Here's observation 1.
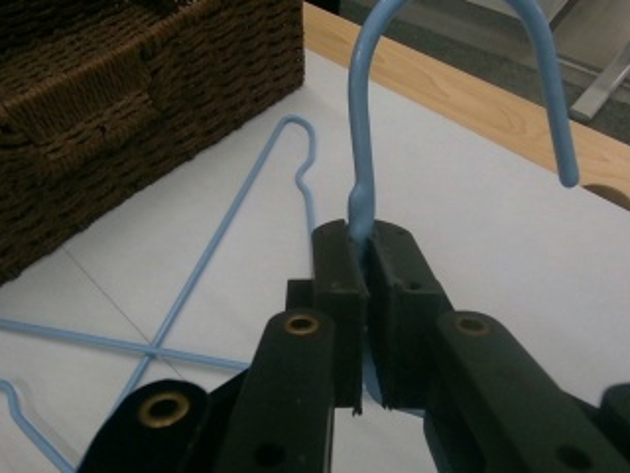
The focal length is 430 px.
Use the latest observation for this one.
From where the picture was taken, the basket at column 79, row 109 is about 0.255 m away.
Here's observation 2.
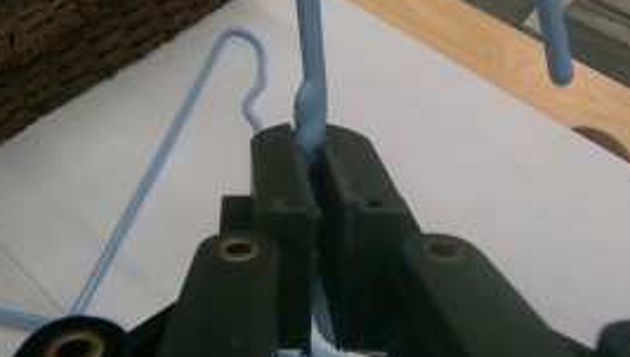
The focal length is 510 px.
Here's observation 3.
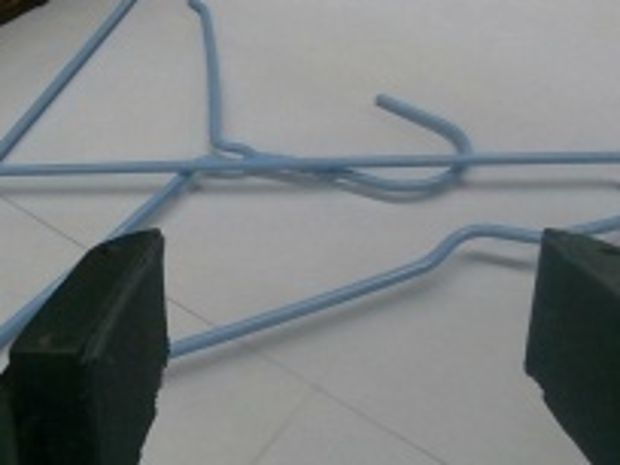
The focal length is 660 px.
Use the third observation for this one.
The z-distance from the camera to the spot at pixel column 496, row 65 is 0.297 m.
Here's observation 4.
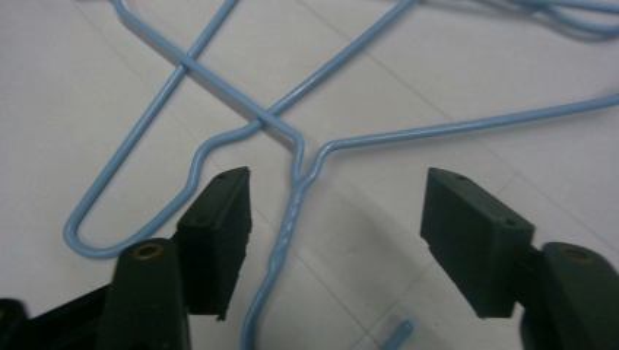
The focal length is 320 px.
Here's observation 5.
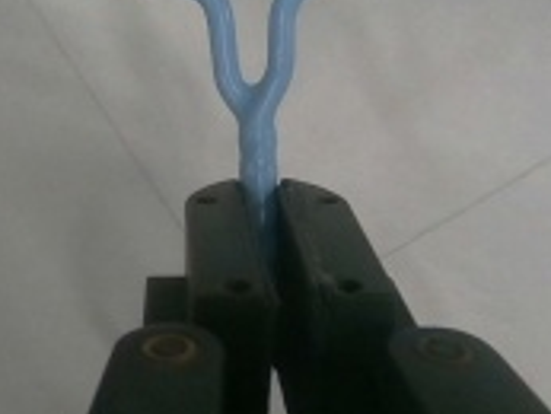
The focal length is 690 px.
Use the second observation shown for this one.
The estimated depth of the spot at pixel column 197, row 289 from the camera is 0.063 m.
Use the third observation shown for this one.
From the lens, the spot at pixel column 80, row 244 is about 0.242 m away.
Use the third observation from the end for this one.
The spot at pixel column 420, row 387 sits 0.189 m from the camera.
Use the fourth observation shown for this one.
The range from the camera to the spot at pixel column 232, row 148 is 0.147 m.
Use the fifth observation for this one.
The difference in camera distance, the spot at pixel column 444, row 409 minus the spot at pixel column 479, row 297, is -0.098 m.
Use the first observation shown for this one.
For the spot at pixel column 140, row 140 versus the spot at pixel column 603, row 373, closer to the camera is the spot at pixel column 603, row 373.
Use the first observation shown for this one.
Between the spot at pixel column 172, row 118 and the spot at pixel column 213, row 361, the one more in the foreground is the spot at pixel column 213, row 361.
